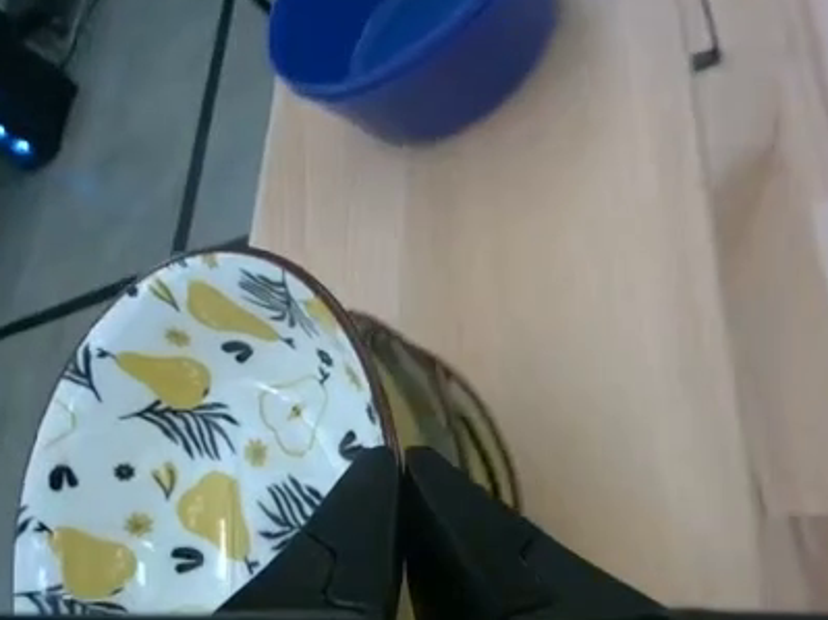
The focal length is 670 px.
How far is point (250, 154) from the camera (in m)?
2.298
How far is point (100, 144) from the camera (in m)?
3.134
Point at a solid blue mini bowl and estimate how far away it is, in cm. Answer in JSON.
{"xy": [411, 57], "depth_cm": 22.9}
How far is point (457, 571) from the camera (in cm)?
7.3
